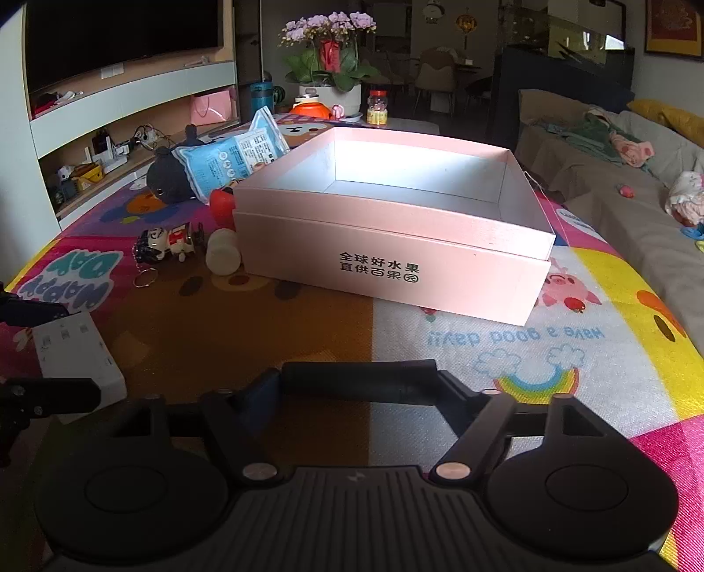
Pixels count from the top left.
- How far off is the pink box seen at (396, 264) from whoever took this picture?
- The range from the camera to the pink box seen at (396, 264) is 19.1cm.
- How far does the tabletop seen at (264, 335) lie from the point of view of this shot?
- The distance between the lens and the tabletop seen at (264, 335) is 19.0cm.
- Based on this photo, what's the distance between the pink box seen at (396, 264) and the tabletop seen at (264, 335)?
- Going straight from the pink box seen at (396, 264) to the tabletop seen at (264, 335) covers 8.9cm.
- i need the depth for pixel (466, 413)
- The picture puts pixel (466, 413) at a depth of 9.7cm.
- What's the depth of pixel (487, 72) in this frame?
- Relative to the camera, pixel (487, 72) sits at a depth of 321.3cm.
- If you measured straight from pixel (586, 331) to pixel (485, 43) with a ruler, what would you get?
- Going straight from pixel (586, 331) to pixel (485, 43) covers 539.3cm.
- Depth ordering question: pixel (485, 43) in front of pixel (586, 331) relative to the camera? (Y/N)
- N
